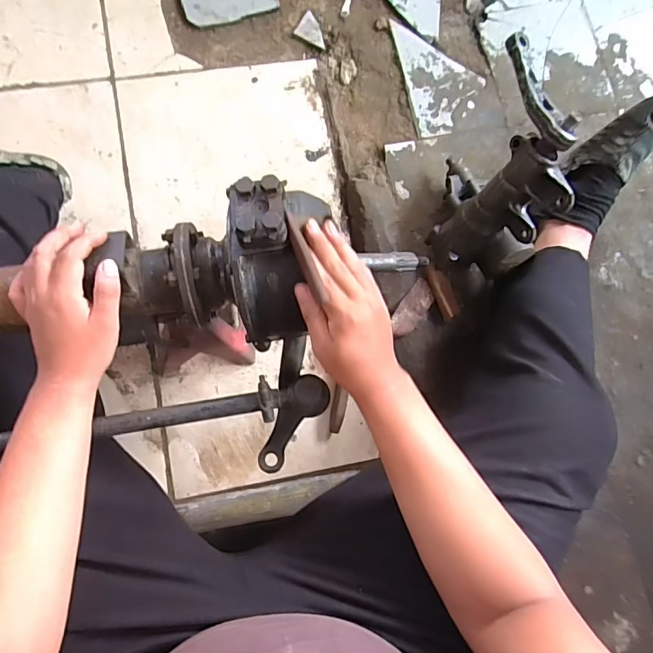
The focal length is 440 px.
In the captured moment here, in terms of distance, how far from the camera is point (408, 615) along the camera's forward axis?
1.457 ft

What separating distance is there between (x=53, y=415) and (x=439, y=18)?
3.250 ft

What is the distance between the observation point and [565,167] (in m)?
0.795

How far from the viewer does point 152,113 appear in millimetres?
850

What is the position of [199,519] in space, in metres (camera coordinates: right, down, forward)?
(-0.182, 0.275, 0.634)

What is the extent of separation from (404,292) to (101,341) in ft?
1.747

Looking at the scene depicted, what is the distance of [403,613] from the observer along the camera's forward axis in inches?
17.52

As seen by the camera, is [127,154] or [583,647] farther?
[127,154]

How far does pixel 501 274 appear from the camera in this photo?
2.452 ft

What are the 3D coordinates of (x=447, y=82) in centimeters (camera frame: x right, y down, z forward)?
(24.4, -49.1, 89.6)

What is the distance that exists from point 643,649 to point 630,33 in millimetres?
1188

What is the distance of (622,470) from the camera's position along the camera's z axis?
81.3 centimetres

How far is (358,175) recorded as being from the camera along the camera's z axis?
0.847 metres

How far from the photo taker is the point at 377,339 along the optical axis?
0.445 meters

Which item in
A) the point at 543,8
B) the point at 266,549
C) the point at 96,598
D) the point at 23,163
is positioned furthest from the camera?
the point at 543,8

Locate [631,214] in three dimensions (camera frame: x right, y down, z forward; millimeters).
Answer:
(613, -224, 893)

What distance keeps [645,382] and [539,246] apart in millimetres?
344

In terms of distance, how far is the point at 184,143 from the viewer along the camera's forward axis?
849 millimetres

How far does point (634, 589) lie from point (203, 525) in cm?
76.3

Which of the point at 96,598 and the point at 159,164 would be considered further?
the point at 159,164

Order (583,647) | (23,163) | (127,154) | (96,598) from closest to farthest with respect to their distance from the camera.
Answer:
(583,647)
(96,598)
(23,163)
(127,154)

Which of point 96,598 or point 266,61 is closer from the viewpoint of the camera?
point 96,598

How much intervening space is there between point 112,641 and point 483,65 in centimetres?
108.6
